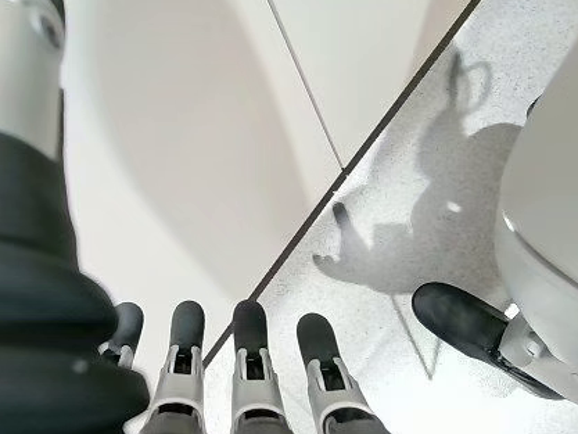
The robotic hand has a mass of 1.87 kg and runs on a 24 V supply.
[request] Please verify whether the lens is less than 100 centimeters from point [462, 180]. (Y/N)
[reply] Y.
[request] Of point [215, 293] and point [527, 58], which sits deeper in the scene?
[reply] Point [527, 58].
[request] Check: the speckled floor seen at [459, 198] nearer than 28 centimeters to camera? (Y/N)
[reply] N.
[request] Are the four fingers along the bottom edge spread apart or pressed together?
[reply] They are spread apart, with gaps between their tips.
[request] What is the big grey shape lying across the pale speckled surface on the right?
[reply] It is a shadow.
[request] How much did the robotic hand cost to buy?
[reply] I can't tell its price from the photo.
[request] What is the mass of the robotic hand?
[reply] 1.87 kg
